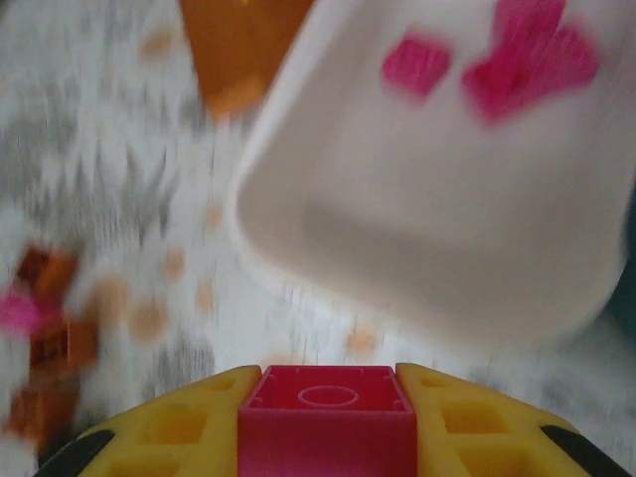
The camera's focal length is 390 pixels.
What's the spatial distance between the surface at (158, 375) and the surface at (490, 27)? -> Around 303 millimetres.
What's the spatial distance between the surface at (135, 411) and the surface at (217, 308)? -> Around 175 millimetres.
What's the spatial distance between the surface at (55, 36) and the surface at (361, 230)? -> Around 417 millimetres.
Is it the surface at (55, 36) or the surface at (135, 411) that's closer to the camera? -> The surface at (135, 411).
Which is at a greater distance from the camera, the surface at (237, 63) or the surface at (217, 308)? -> The surface at (237, 63).
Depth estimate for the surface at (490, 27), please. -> Around 246 millimetres.
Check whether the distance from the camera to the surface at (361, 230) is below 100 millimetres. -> Nope.
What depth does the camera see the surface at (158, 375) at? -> Around 238 millimetres.
